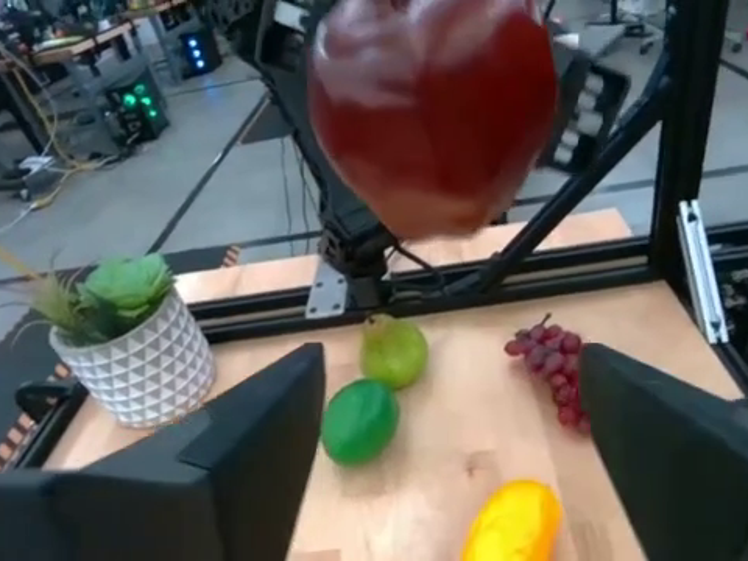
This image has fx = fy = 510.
Work out how the tool tip must move in its own frame to touch the yellow pepper near x=516, y=527. In centimeters, please. Number only. Use signs: + is left and up and forward. Answer: -6.6, -22.5, 17.8
Q: how far are the fingertips from the dark red apple near x=432, y=75 in centimeters? Number only. Answer: 7.5
